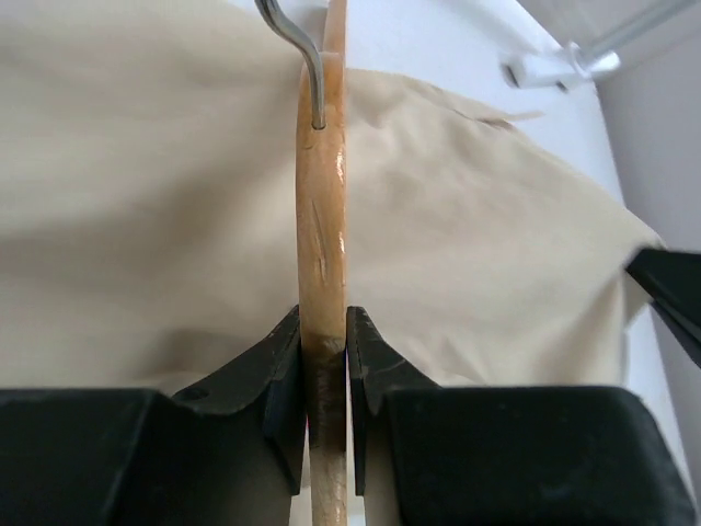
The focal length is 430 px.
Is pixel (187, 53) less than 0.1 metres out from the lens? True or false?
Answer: false
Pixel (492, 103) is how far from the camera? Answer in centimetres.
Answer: 45.0 centimetres
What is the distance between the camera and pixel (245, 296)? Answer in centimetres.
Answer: 21.4 centimetres
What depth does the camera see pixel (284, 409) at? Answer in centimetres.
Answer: 7.9 centimetres
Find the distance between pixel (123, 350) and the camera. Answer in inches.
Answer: 6.8 inches
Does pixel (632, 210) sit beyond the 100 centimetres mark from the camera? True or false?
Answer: false
